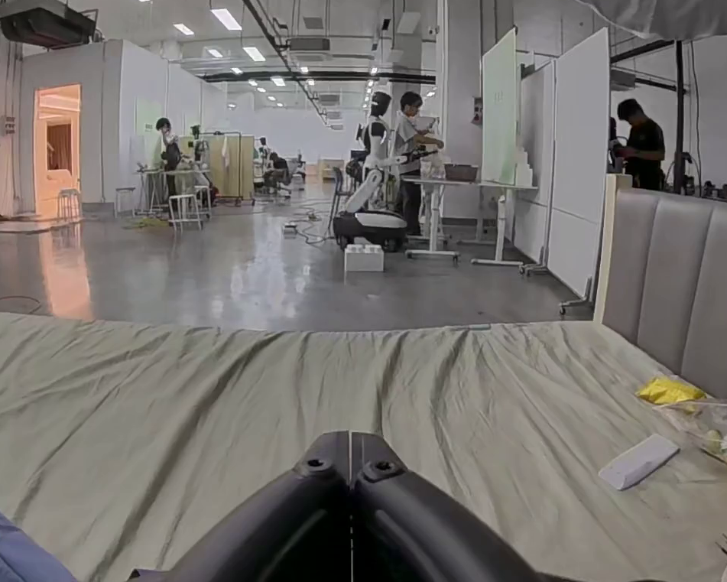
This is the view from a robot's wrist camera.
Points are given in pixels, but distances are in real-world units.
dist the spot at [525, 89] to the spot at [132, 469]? 14.1 feet
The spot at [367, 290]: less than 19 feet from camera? Yep
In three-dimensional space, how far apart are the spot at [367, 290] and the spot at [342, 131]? 14.9 feet
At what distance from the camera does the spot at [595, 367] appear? 2.6 feet
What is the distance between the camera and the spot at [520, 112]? 12.4 feet
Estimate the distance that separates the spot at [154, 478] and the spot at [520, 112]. 13.9 feet
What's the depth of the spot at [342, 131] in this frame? 22.2 feet
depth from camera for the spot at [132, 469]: 1.6 feet
